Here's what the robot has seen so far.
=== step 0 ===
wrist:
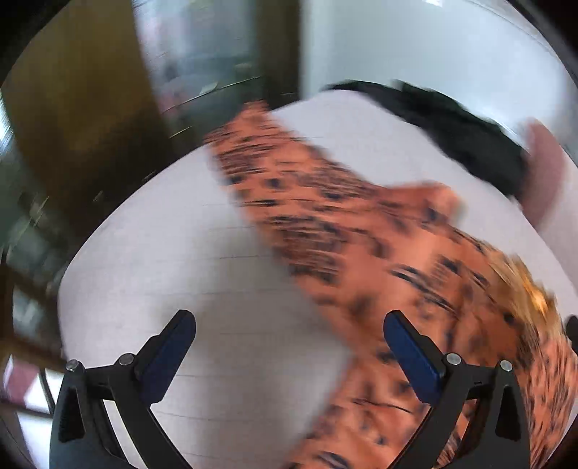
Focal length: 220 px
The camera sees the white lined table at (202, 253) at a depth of 22.6 centimeters.
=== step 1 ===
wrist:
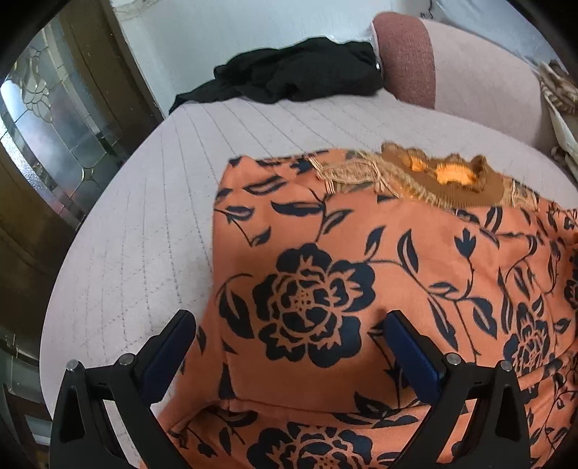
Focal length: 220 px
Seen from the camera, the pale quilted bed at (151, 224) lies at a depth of 23.4 centimeters.
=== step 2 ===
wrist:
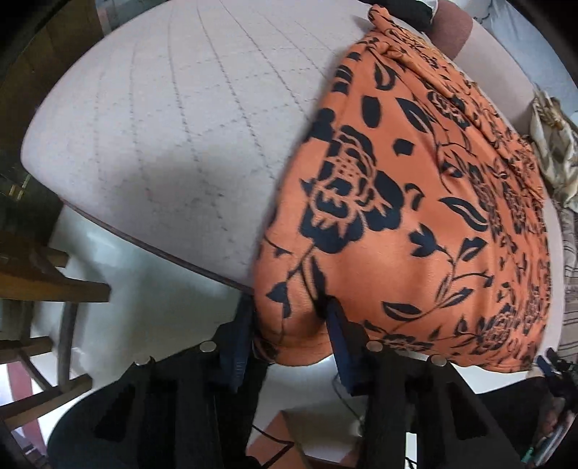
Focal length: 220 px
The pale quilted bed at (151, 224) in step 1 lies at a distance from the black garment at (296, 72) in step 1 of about 34.0 centimeters.
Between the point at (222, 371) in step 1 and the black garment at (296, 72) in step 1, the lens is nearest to the point at (222, 371) in step 1.
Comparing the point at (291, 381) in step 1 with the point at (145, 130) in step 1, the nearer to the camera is the point at (291, 381) in step 1.
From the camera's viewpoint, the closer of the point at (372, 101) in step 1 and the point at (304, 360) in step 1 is the point at (304, 360) in step 1.
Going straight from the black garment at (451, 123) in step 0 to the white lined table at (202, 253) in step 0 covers 49.9 centimeters.
